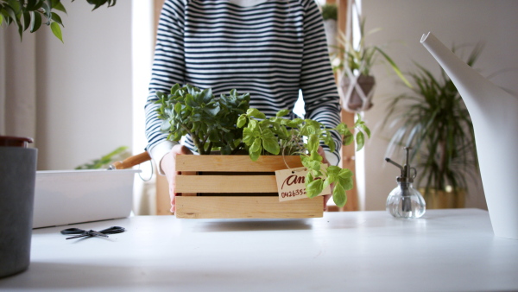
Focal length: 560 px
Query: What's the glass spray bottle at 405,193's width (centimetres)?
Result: Close to 6.8 centimetres.
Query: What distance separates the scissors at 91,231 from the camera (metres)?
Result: It's 1.021 metres away.
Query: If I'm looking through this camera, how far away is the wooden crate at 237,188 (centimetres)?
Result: 107.7 centimetres, roughly.
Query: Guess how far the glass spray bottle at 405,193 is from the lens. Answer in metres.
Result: About 1.224 metres from the camera.
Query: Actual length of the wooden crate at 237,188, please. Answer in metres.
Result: It comes to about 0.281 metres.
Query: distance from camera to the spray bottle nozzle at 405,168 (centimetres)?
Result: Roughly 123.1 centimetres.
